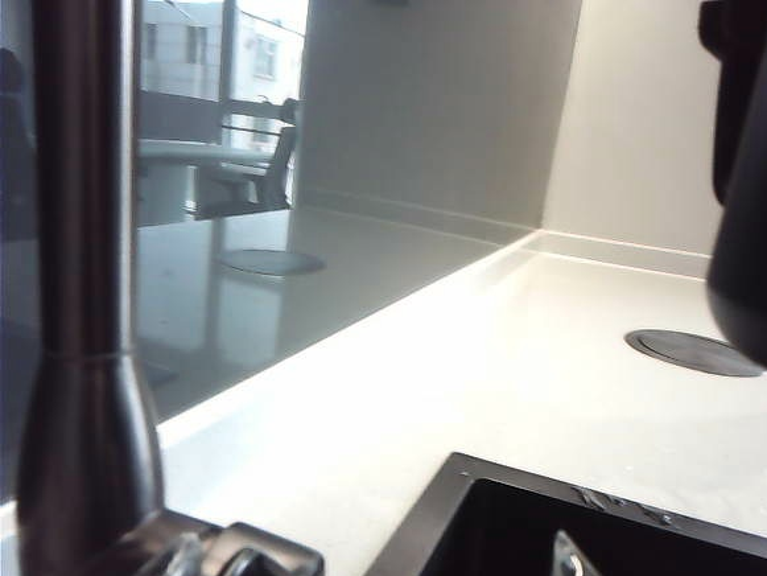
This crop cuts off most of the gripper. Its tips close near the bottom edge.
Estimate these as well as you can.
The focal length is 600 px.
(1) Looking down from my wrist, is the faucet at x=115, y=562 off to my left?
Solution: Yes.
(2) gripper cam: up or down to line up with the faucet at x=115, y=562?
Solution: down
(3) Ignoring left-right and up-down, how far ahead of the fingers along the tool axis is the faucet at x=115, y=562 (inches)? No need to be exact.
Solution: 2
